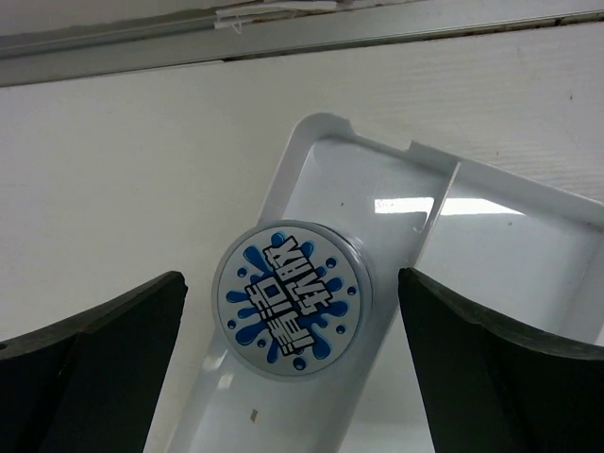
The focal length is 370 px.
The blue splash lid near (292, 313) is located 14 millimeters from the end effector's fingertips.
